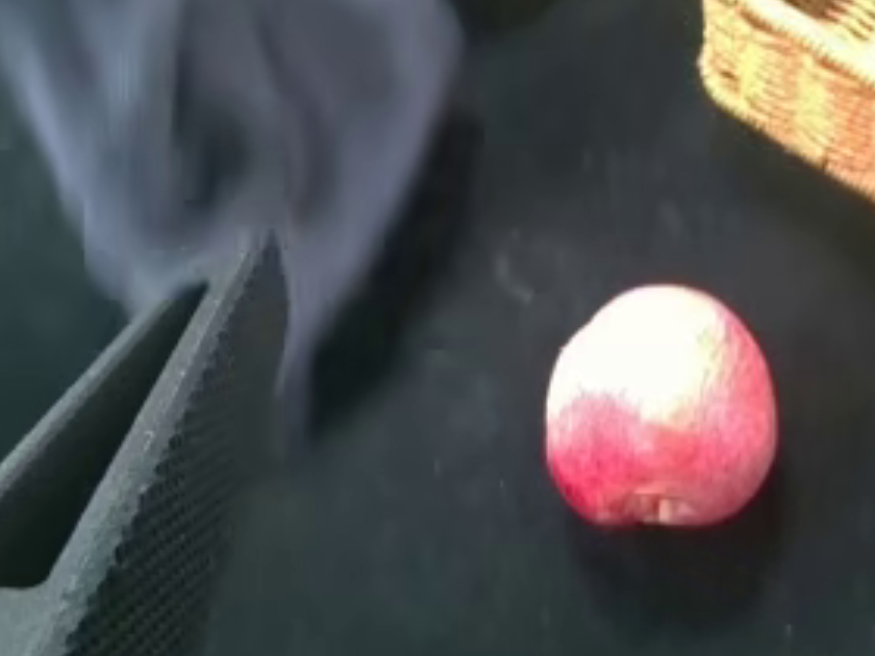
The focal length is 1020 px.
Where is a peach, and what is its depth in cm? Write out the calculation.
Position in the image: (660, 404)
Edges: (660, 285), (660, 523)
Size in the image = 523 - 285 = 238 px
Physical size ~ 6.8 cm
Depth = focal length * physical size / size in the image = 1020 * 6.8 / 238 = 29.1 cm
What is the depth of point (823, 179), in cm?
36.4
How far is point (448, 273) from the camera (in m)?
0.373
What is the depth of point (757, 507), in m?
0.323
